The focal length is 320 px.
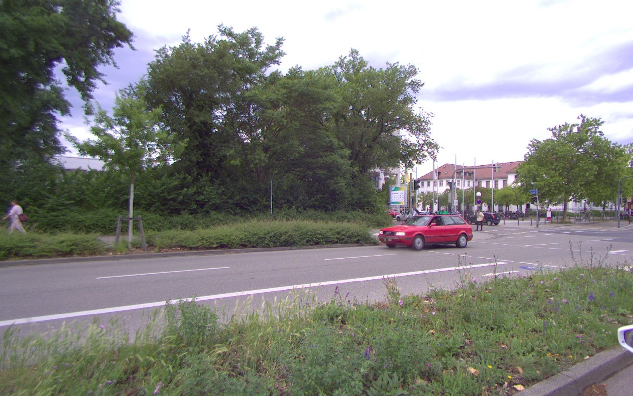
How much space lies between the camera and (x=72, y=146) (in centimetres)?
1008

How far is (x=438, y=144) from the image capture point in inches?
1265

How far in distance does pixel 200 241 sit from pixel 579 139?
151 feet

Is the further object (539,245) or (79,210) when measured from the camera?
(79,210)

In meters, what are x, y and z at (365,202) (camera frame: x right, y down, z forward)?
(3.60, 0.12, 25.01)

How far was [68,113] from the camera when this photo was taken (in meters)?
33.6

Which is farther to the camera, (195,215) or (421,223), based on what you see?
(195,215)

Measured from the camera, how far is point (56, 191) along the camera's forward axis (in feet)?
49.7

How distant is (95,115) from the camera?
34.2 ft

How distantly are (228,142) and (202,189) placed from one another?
2.97 m

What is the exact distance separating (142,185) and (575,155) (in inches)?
1771

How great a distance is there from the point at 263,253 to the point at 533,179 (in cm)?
3848

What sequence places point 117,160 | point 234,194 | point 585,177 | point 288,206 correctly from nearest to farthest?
1. point 117,160
2. point 234,194
3. point 288,206
4. point 585,177

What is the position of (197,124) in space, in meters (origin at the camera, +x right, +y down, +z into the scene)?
(-7.02, -4.23, 18.80)

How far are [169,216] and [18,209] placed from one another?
19.2ft

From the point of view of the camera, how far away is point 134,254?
10.2 meters

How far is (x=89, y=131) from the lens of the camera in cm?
1015

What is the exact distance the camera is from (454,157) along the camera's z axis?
50.6m

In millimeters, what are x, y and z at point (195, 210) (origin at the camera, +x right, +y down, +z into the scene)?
(-7136, 564, 18695)

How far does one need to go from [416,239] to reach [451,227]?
1.99 metres

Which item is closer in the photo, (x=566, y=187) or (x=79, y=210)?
(x=79, y=210)

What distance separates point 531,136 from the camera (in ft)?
137

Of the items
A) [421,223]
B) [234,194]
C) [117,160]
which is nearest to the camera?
[117,160]
